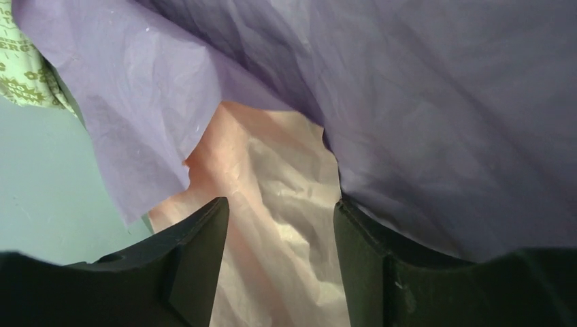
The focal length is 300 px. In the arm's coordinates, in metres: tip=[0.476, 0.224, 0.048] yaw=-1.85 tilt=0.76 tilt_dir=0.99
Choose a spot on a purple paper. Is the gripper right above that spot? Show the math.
Purple paper: pixel (433, 81)
Spot straight below the gripper: (280, 201)
Gap right in the picture ≈ 0.049 m
Gap up in the picture ≈ 0.070 m
Picture right, in the arm's axes = (cos(yaw), sin(yaw)) = (cos(-1.85), sin(-1.85)) = (-0.276, -0.961)
Picture up, in the arm's axes = (-sin(yaw), cos(yaw)) = (0.961, -0.276)
Move = gap right × picture right + gap up × picture up = 0.049 × (-0.276, -0.961) + 0.070 × (0.961, -0.276) = (0.054, -0.066) m
New position = tip + move = (0.476, 0.224) + (0.054, -0.066) = (0.530, 0.158) m
Length of the move = √(0.054² + (-0.066)²) = 0.085 m
Lined up (within 0.02 m)? 0.085 ≥ 0.02, so no
